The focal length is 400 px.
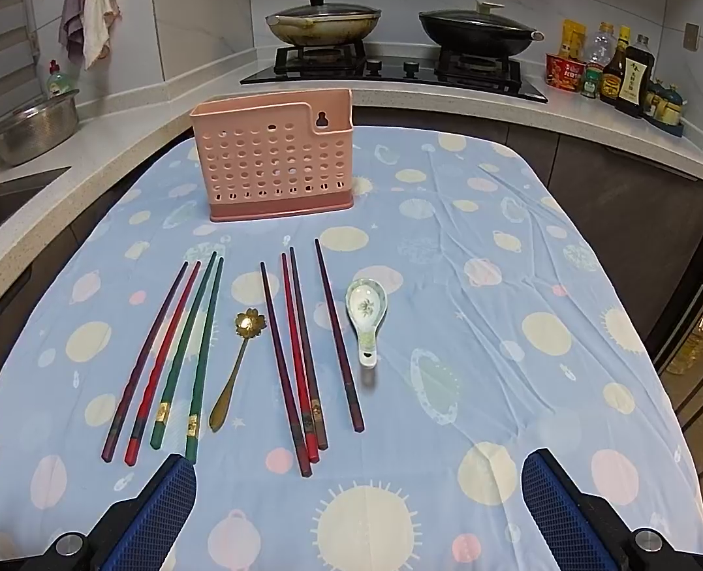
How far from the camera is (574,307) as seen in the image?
374 mm

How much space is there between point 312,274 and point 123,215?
13.13 inches

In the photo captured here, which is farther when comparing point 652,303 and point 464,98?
point 652,303

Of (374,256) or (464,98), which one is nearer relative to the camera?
(374,256)

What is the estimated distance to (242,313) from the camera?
13.92 inches

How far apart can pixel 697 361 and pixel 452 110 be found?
1255 mm

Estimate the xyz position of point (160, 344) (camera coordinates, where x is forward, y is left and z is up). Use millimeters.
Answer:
(339, 175, -50)

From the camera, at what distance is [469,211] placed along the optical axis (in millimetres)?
508

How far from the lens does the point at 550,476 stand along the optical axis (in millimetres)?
86

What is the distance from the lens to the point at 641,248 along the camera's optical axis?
89.2 cm

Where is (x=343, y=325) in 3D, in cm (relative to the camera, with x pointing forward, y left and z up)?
(35.3, 0.7, -3.5)

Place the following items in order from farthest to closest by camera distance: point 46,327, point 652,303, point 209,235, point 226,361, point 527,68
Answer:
point 527,68 > point 652,303 > point 209,235 > point 46,327 > point 226,361

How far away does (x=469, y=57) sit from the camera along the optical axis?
0.960 metres

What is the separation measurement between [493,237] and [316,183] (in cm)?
22.1

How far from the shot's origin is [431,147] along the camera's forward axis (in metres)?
0.657

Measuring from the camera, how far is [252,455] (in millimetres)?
257

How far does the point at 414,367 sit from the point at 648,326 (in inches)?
46.04

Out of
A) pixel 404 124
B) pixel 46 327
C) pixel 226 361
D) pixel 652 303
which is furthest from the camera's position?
pixel 652 303

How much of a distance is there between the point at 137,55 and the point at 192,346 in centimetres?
89.8

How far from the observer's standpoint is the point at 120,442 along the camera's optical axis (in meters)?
0.261

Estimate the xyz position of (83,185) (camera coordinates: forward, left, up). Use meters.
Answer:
(0.515, 0.410, 0.170)

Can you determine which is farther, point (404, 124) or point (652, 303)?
point (652, 303)

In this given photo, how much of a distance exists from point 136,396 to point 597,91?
4.522 ft
